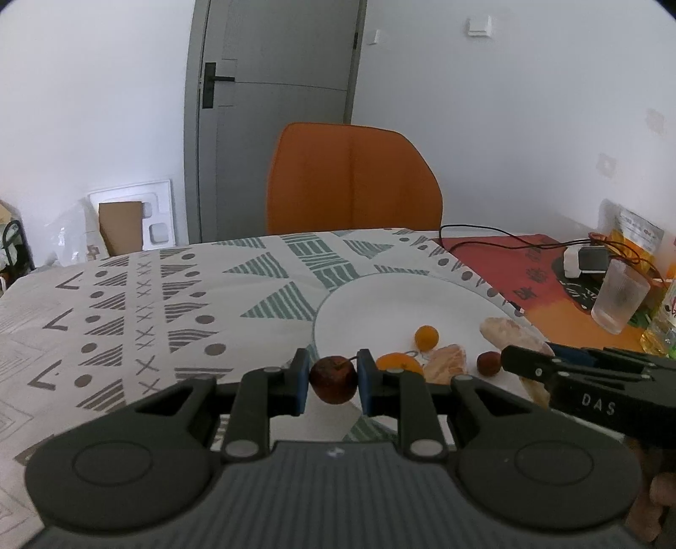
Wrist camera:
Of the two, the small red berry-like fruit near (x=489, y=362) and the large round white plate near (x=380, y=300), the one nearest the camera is the small red berry-like fruit.
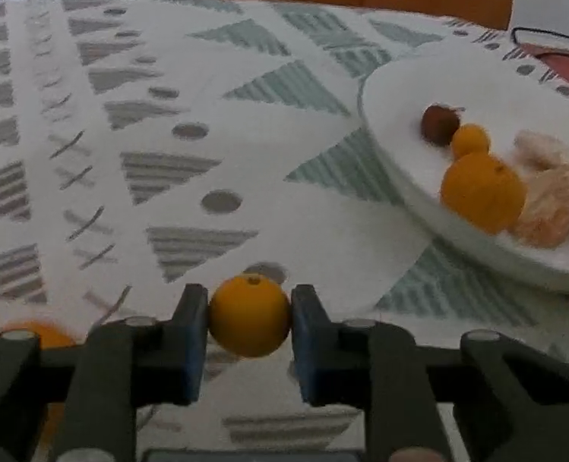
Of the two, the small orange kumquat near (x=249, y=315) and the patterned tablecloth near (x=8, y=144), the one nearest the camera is the small orange kumquat.
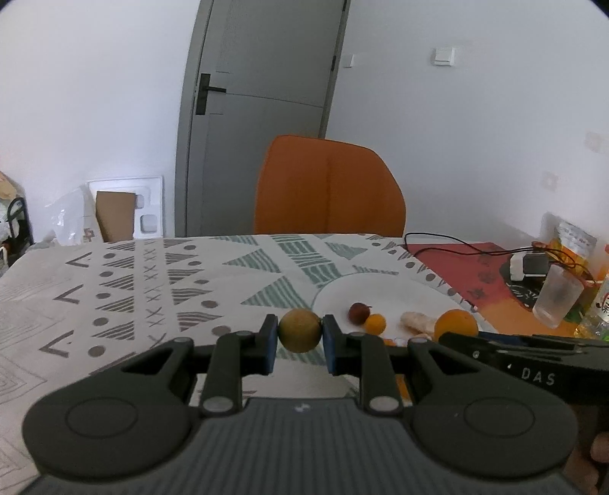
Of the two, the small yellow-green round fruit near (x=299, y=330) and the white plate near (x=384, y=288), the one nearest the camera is the small yellow-green round fruit.
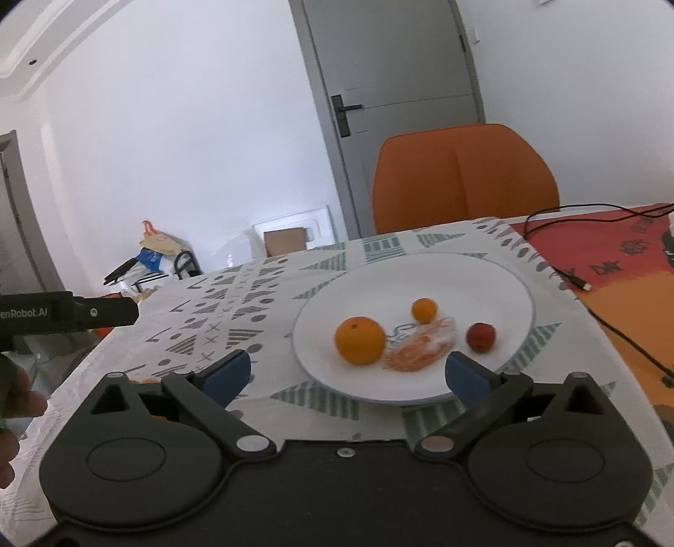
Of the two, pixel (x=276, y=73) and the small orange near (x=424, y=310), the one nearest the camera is the small orange near (x=424, y=310).
